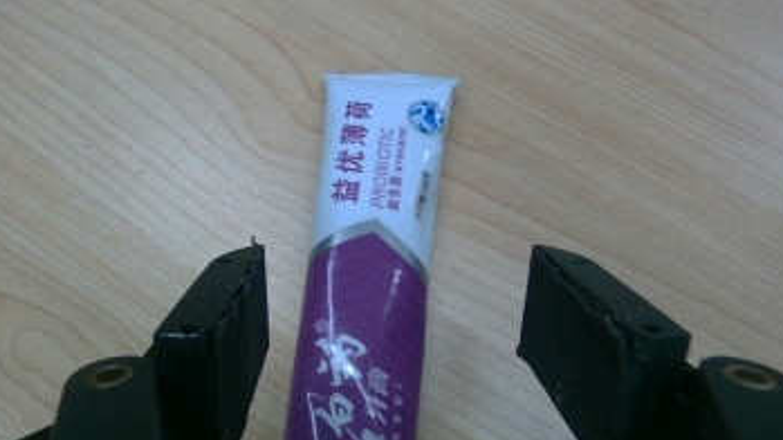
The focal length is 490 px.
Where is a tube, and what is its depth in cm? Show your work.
Position in the image: (357, 362)
Edge pixels: (306, 291), (424, 305)
Span in the image = √((424 − 306)² + (305 − 291)²) = 119 px
Real span ≈ 3.3 cm
Distance from the camera = focal length × real span / span in the image = 490 × 3.3 / 119 = 13.6 cm
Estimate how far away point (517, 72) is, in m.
0.176
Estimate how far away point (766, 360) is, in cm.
14.6
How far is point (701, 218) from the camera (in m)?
0.158
